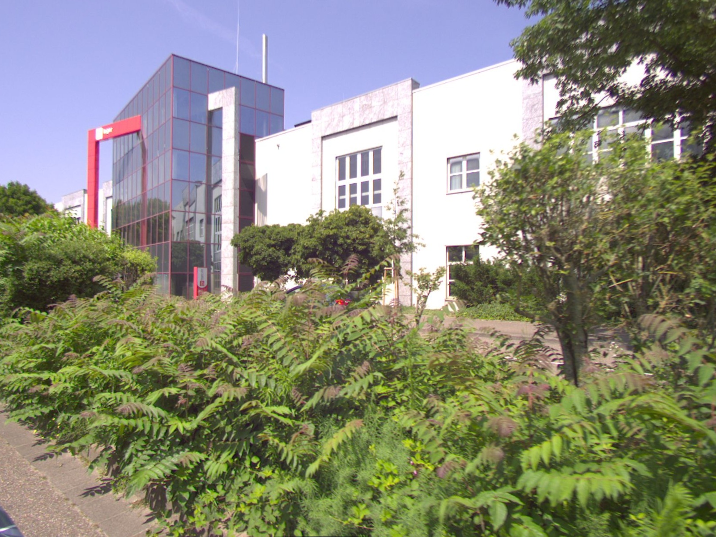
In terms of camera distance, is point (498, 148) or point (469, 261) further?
point (469, 261)

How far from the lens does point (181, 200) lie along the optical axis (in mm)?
32668

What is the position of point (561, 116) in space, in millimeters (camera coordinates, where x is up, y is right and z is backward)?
(791, 1087, -2479)

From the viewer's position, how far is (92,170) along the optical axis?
4137cm

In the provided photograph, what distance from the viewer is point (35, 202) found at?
1907 inches

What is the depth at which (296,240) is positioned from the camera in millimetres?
23513

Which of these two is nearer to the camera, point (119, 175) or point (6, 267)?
point (6, 267)

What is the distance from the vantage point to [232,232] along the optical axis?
32734mm

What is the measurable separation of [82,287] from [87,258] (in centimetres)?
46

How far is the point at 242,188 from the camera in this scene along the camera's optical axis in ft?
119

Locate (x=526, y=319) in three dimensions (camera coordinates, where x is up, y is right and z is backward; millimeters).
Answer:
(-1652, 5561, -15338)

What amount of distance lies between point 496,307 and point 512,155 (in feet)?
49.3

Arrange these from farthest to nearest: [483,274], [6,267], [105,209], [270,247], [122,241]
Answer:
1. [105,209]
2. [270,247]
3. [483,274]
4. [122,241]
5. [6,267]

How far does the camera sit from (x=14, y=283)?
6269 millimetres

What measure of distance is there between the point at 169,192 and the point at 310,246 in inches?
638

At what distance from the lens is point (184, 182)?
32.9 m

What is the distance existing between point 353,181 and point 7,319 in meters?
25.8

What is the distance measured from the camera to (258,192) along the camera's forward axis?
36539 mm

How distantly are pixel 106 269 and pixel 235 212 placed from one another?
26.4 m

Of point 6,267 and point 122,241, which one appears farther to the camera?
point 122,241

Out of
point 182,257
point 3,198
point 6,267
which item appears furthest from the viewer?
point 3,198

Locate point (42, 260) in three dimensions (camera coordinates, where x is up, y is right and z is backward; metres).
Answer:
(0.11, -4.84, -6.52)

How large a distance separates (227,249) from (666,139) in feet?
107
